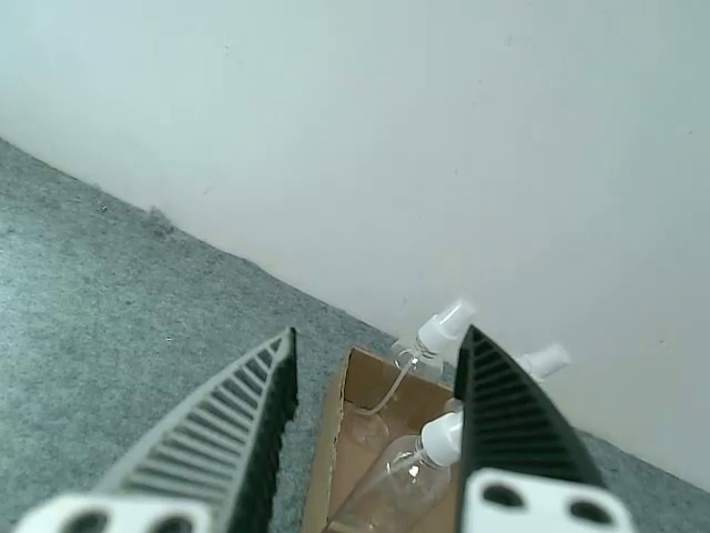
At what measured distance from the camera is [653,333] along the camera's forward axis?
491 mm

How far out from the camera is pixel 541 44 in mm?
385

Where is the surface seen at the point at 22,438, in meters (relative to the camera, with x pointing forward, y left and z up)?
(0.264, 0.175, -0.088)

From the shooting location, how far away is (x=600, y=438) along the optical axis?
566 millimetres

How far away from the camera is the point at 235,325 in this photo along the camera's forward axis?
1.265 ft

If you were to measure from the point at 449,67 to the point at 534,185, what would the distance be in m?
0.126

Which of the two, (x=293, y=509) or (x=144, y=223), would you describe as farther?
(x=144, y=223)

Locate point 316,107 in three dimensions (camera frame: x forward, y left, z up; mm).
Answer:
(447, 34, 146)

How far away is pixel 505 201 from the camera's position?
0.455m

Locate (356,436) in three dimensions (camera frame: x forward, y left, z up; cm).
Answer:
(39.0, -0.1, -12.9)

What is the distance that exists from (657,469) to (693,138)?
37.7 cm

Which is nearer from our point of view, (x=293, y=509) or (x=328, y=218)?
(x=293, y=509)

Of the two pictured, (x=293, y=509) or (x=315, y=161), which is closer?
(x=293, y=509)

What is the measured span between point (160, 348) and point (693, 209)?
0.438 metres

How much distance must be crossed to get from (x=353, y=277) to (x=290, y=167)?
0.432 ft

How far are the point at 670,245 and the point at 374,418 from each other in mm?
300

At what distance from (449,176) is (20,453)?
371mm

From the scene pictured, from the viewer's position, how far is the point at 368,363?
0.401 meters

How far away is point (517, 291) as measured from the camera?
0.501 m

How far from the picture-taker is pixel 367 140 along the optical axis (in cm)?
45.3

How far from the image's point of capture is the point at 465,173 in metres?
0.449
